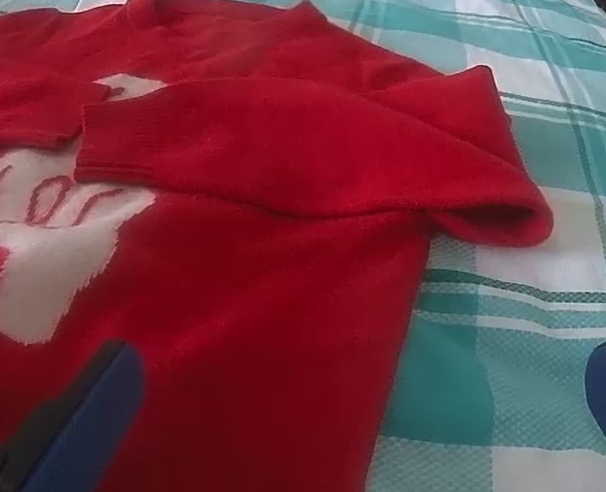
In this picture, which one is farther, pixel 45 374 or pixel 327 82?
pixel 327 82

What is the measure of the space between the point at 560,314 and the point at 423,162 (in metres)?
0.108

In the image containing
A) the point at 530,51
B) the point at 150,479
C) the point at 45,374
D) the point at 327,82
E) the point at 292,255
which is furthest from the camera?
the point at 530,51

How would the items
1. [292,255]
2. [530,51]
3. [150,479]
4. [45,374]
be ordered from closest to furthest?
[150,479], [45,374], [292,255], [530,51]

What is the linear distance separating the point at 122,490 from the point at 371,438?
87 mm

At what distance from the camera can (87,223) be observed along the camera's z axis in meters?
0.223

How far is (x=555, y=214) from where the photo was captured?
0.895 feet

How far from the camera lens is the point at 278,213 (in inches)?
10.12

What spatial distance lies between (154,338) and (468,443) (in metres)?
0.126

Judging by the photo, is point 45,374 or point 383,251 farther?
point 383,251

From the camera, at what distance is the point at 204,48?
0.350 metres

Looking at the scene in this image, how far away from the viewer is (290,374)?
188mm

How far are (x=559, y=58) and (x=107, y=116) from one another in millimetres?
379

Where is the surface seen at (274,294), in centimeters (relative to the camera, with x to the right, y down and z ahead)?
(-1.2, 2.0, 21.7)

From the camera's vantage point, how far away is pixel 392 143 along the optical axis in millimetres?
278

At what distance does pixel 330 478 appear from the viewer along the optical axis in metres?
0.161

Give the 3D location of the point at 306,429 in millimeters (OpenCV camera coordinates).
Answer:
(0, 64, 173)

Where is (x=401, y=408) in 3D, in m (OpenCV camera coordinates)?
(0.038, 0.065, 0.197)

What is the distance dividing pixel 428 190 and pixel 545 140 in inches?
4.69

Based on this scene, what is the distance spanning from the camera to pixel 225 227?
0.239 m

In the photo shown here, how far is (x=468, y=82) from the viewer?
303mm

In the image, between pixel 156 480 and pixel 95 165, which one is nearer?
pixel 156 480

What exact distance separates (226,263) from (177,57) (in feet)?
0.622
